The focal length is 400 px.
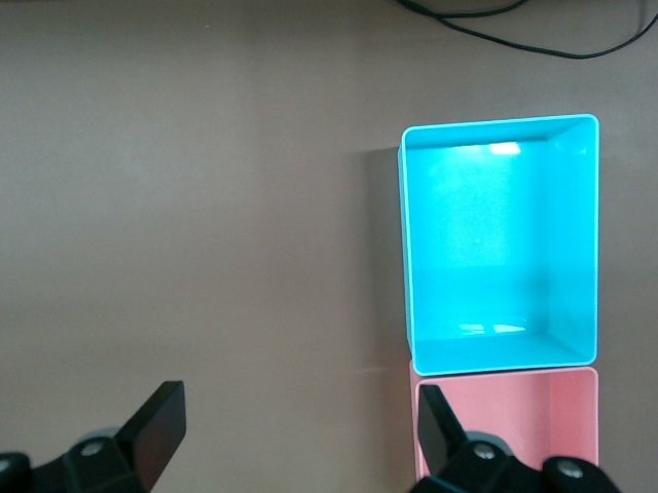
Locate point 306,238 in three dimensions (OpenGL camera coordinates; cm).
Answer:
(-3.7, 1.4, -59.6)

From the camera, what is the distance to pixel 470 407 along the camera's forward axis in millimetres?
615

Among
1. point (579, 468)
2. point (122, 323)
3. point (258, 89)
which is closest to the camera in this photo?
point (579, 468)

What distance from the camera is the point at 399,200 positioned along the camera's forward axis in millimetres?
588

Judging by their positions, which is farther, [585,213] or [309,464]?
[309,464]

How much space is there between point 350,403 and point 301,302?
6.99 inches

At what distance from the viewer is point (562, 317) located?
0.569 m

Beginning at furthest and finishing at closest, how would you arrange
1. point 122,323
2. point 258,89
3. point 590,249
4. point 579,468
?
1. point 122,323
2. point 258,89
3. point 590,249
4. point 579,468

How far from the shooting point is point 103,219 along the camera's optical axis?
1.957 ft

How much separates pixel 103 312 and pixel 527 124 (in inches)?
26.12

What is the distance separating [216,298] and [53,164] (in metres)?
0.313

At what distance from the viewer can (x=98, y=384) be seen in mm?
624

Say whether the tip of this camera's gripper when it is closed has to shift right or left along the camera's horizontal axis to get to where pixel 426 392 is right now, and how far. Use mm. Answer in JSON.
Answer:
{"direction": "right", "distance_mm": 44}

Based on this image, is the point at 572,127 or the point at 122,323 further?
the point at 122,323

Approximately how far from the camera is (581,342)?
53.2 cm

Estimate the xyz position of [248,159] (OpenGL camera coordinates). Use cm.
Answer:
(-12.2, 13.0, -58.4)

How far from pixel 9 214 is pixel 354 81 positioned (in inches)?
21.82

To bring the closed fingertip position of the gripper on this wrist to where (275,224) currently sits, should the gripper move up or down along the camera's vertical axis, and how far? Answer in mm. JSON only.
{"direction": "up", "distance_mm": 95}

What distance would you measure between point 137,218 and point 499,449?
60.3cm

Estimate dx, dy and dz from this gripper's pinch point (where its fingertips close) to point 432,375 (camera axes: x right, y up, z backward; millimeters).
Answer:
(143, -107, -357)

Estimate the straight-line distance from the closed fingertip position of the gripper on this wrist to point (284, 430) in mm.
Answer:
522

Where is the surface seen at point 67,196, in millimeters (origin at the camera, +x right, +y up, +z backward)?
(-398, 78, -594)

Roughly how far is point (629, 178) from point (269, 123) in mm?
533

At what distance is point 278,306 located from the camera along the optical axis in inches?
23.91

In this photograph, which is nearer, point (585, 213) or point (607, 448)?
point (585, 213)

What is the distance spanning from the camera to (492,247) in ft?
1.950

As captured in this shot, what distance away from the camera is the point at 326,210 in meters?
0.591
